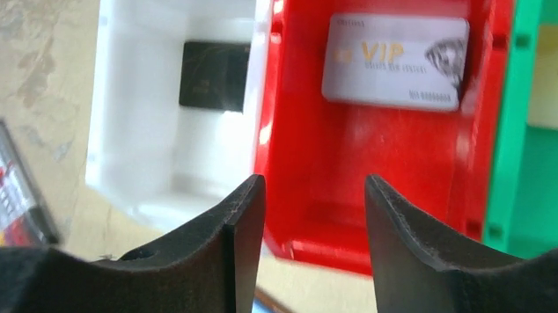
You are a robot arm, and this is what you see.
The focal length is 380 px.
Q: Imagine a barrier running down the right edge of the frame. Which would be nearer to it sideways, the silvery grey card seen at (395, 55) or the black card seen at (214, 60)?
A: the silvery grey card
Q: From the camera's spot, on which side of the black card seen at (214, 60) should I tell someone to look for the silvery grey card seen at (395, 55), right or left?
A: right
